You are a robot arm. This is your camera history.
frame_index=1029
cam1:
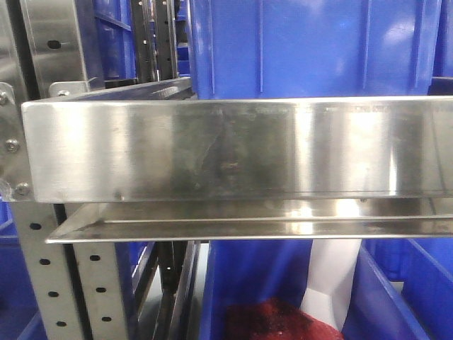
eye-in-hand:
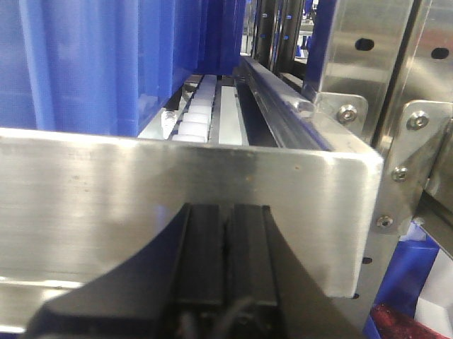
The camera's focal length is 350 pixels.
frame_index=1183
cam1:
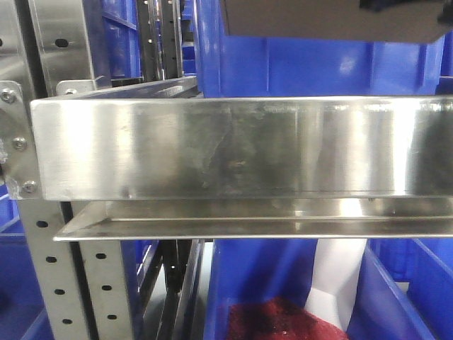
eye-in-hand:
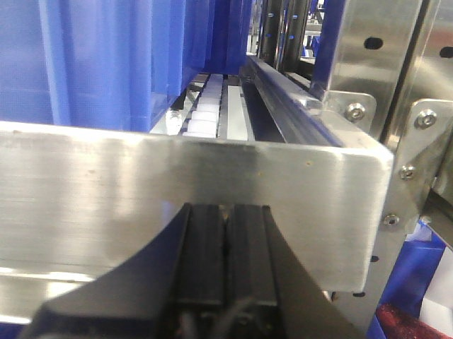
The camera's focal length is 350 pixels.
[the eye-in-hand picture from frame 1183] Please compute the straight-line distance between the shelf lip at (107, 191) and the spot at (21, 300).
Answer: ~6.4 cm
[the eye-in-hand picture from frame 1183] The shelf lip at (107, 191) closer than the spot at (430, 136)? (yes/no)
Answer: yes
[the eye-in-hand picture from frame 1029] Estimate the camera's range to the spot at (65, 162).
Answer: ~11.0 cm
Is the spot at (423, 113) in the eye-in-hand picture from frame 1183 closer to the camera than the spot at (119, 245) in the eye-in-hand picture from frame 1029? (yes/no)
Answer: no
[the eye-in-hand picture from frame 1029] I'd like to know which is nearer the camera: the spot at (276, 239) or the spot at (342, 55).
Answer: the spot at (276, 239)
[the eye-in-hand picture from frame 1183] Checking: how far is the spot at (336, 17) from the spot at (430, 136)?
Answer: ~12.1 cm
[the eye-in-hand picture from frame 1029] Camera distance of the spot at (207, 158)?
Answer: ~10.1 cm
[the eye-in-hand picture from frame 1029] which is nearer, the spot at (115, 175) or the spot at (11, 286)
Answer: the spot at (115, 175)
